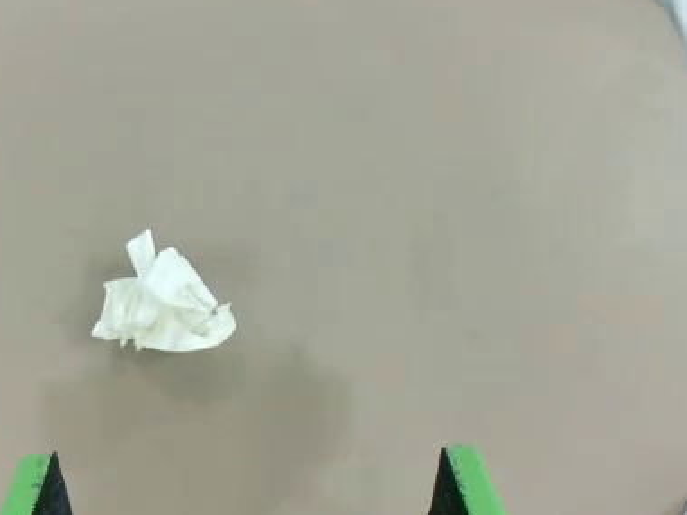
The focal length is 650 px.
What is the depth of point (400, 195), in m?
0.37
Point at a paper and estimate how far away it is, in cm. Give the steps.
Position in the image: (160, 298)
Edge pixels: (108, 280), (233, 314)
Apparent span = √((233 - 108)² + (314 - 280)²) = 130 px
Physical span ≈ 6.8 cm
Depth = focal length · physical span / apparent span = 650 · 6.8 / 130 = 34.0 cm
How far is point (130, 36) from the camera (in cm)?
36.1
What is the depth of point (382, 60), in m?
0.38
